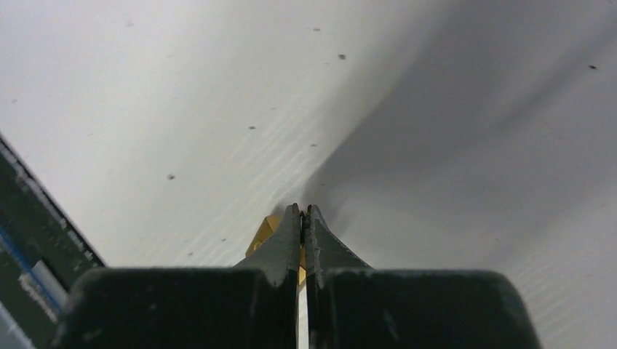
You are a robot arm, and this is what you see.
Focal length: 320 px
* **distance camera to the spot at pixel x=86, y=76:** 20.3cm
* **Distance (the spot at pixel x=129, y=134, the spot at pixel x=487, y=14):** 20.4cm
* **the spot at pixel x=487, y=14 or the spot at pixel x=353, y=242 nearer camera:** the spot at pixel x=487, y=14
